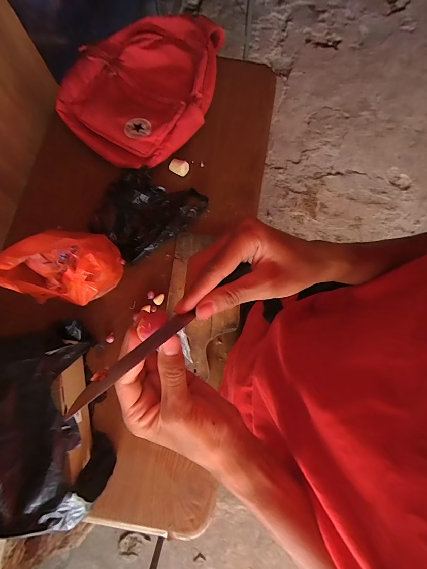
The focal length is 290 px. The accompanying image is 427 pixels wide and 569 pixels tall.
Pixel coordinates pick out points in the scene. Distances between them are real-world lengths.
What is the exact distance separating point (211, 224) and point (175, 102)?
335mm

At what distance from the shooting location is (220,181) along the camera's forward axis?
0.771m

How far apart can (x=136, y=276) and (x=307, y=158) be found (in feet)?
4.470

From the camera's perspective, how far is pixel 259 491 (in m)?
0.235

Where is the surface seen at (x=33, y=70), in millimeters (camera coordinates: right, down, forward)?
(-524, -622, 852)

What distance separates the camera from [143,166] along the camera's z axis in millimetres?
732

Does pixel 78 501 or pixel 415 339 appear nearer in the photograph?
pixel 415 339

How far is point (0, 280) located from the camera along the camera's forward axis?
531 mm

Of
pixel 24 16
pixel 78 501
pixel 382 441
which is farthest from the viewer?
pixel 24 16

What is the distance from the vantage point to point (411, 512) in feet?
0.514

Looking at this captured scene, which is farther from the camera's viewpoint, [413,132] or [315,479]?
[413,132]

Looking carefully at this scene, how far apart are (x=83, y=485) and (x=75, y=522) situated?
2.07 inches

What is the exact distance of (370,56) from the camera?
186.0 cm

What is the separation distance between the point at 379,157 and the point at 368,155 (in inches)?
2.51

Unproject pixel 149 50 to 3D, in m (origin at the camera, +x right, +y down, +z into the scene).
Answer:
(-0.179, -0.654, 0.818)

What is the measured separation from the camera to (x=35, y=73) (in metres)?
0.861

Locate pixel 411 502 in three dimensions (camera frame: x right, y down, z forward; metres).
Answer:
(0.108, 0.120, 0.158)

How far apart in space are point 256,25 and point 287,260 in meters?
2.349

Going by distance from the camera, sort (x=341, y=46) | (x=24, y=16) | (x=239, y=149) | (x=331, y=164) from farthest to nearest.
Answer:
(x=341, y=46)
(x=331, y=164)
(x=24, y=16)
(x=239, y=149)

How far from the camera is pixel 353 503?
19.5 cm

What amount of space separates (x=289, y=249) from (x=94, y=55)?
87.7cm

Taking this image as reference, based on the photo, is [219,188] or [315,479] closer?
[315,479]

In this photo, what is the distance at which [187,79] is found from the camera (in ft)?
2.580
